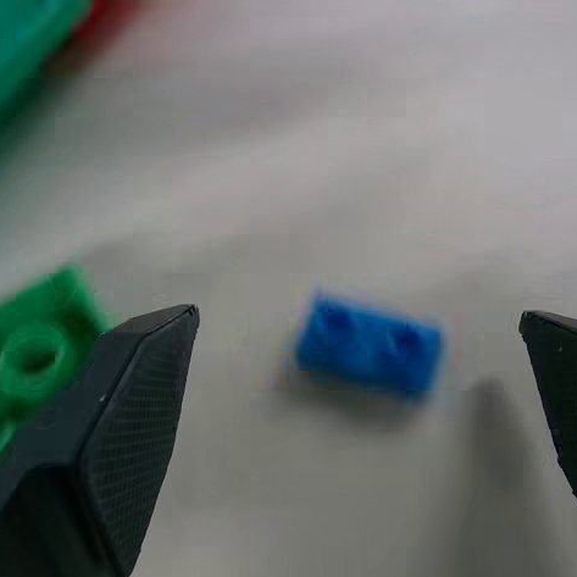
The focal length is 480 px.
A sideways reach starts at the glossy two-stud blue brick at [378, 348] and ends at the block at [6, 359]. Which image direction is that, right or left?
left
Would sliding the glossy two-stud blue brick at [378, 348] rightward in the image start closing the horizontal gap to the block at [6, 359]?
no
